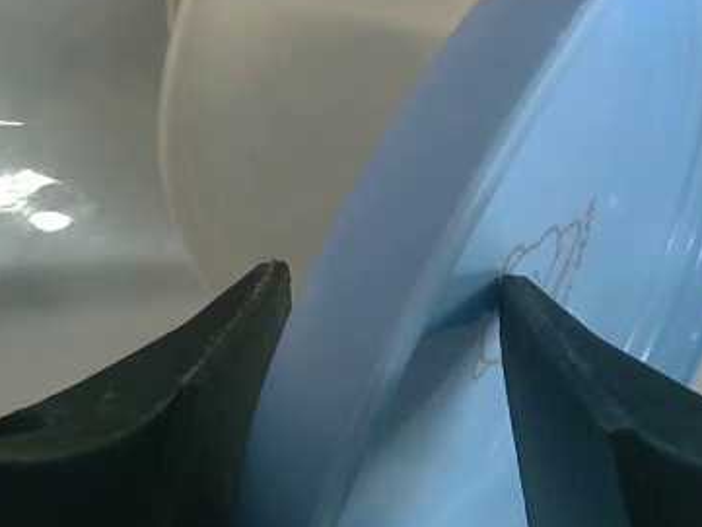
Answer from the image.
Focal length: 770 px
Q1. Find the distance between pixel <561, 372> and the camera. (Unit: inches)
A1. Approx. 3.8 in

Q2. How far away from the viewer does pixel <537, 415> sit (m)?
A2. Approx. 0.114 m

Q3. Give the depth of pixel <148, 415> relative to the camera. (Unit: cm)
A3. Approx. 8.1 cm

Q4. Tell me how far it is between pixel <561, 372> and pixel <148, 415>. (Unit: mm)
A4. Approx. 50 mm

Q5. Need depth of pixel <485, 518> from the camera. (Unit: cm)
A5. Approx. 19.1 cm

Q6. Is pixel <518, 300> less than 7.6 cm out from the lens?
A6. No

